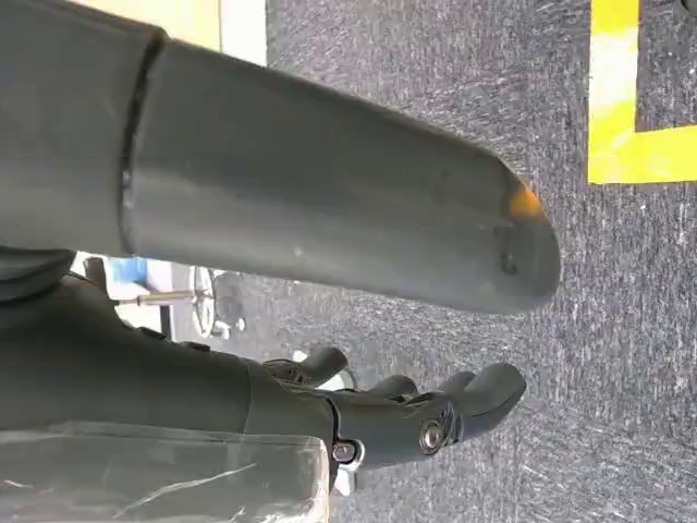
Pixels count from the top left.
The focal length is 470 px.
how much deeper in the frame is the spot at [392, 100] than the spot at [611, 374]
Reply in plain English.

The difference in camera distance, the spot at [392, 100] minus the spot at [611, 374], is 0.301m.

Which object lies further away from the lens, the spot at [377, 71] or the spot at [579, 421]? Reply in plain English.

Of the spot at [377, 71] and the spot at [579, 421], the one sitting further away is the spot at [377, 71].

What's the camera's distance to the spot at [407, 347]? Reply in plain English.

The image puts the spot at [407, 347] at a depth of 0.840m.

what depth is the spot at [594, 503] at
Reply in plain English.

Along the camera's viewing axis, the spot at [594, 503] is 0.556m out.

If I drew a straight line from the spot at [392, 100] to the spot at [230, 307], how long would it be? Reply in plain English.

Taking depth into account, the spot at [392, 100] and the spot at [230, 307] are 0.978m apart.

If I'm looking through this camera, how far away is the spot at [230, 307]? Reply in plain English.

The camera's distance to the spot at [230, 307] comes out to 1.576m.

